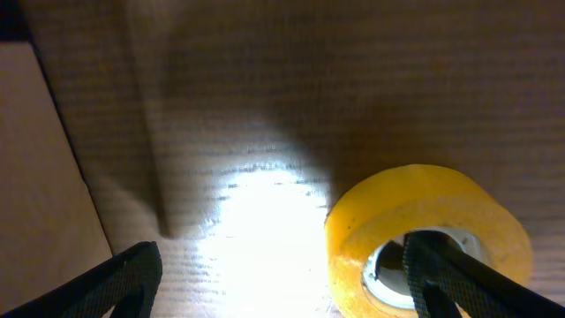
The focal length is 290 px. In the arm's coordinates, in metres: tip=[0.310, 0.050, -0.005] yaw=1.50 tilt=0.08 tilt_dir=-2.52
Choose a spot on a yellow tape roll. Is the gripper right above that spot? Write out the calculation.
Yellow tape roll: at (415, 197)
Where the gripper would land: (280, 244)
Gap right in the image ≈ 0.036 m
Gap up in the image ≈ 0.030 m
Image right, in the arm's axes = (cos(yaw), sin(yaw)) = (cos(1.50), sin(1.50)) = (0.071, 0.997)
Image up, in the arm's axes = (-sin(yaw), cos(yaw)) = (-0.997, 0.071)
Move = gap right * image right + gap up * image up = 0.036 * (0.071, 0.997) + 0.030 * (-0.997, 0.071) = (-0.027, 0.038) m
Target = tip + move = (0.310, 0.050) + (-0.027, 0.038) = (0.283, 0.088) m
Distance to move = sqrt((-0.027)^2 + 0.038^2) = 0.047 m
Lined up (within 0.02 m)? 0.047 >= 0.02, so no
